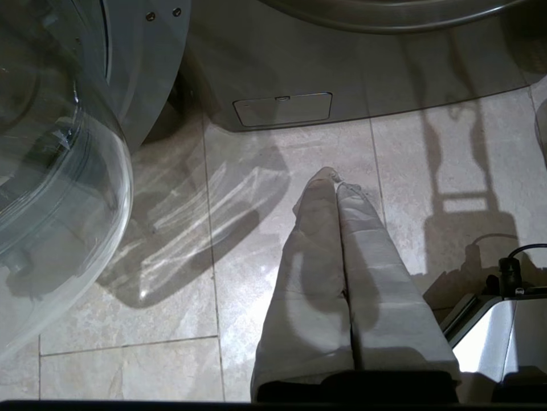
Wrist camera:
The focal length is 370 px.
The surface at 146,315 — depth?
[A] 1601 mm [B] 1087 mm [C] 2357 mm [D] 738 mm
D

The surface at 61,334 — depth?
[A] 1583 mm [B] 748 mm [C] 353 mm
B

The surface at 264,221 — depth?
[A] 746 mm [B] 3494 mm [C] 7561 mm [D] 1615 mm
A

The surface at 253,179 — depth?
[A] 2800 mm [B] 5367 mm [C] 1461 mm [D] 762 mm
D

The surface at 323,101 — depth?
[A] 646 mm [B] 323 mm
A

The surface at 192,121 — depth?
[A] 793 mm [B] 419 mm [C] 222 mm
A

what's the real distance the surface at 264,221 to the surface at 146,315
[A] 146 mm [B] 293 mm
B

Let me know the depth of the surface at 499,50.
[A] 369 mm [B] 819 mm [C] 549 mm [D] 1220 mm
C

